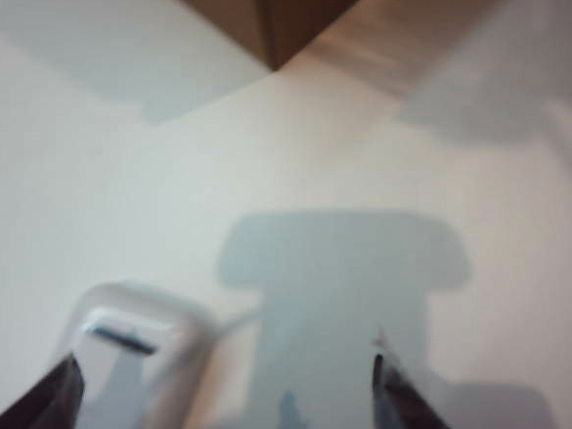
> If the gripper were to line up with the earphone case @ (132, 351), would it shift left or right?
Left, as far as I can tell.
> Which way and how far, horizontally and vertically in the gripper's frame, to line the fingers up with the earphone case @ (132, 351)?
Go 0.032 meters left and 0.028 meters down.
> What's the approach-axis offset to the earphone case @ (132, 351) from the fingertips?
The earphone case @ (132, 351): 0.030 meters.
